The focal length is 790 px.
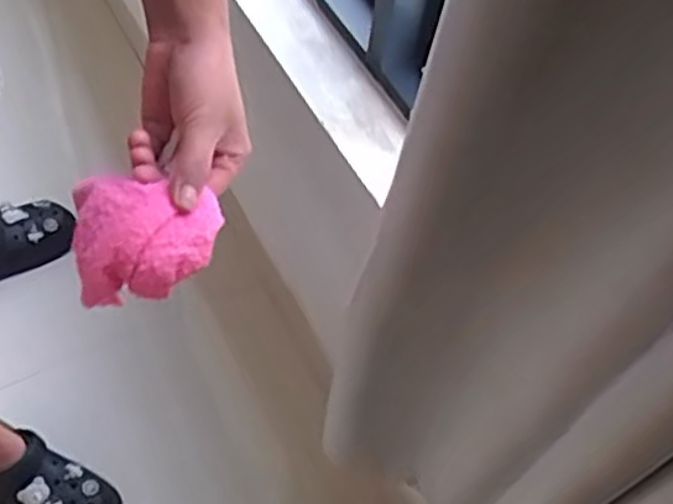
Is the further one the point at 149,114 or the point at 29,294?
the point at 29,294

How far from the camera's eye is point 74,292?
4.717 ft

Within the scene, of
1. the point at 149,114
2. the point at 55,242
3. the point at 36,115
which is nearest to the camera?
the point at 149,114

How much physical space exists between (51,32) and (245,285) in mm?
1477

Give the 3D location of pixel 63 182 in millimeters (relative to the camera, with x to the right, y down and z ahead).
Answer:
(-889, -228, 2550)

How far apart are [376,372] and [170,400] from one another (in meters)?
0.61

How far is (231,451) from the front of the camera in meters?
1.36

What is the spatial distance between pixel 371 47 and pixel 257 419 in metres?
0.67

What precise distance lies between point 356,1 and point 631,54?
1.425 feet

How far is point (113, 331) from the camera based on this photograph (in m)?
1.42

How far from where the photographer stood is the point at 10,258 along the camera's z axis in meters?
1.20

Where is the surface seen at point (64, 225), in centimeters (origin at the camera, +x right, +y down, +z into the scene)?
(-43.3, -4.2, 124.8)

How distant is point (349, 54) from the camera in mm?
876

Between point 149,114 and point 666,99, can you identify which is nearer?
point 666,99

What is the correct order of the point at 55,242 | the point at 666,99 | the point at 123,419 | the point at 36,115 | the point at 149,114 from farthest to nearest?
the point at 36,115 → the point at 123,419 → the point at 55,242 → the point at 149,114 → the point at 666,99

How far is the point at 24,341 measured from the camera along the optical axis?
4.513 feet

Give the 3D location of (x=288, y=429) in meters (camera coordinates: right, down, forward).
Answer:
(-0.075, 0.277, 1.231)

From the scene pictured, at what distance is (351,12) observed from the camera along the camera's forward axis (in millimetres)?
877

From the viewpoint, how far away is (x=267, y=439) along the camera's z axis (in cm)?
126.5

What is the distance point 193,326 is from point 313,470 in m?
0.38

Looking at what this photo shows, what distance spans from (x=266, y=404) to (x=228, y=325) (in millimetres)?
149

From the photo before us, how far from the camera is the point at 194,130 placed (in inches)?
19.48
